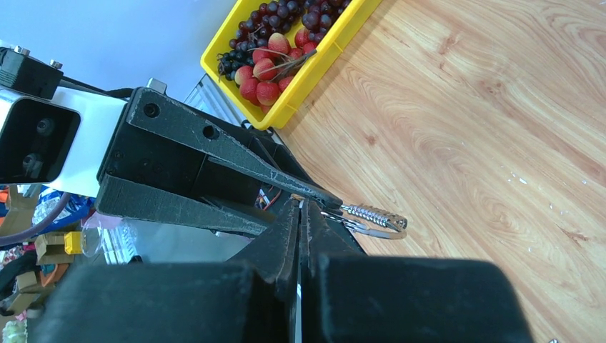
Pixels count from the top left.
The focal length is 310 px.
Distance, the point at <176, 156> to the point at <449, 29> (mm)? ~424mm
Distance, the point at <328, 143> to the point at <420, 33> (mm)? ~214mm
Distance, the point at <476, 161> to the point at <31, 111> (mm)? ~427mm
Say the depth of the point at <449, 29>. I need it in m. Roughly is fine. Roughly 0.43m from the viewpoint.
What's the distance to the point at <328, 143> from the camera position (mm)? Approximately 508mm.
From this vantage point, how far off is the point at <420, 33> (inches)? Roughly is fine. Looks like 18in.
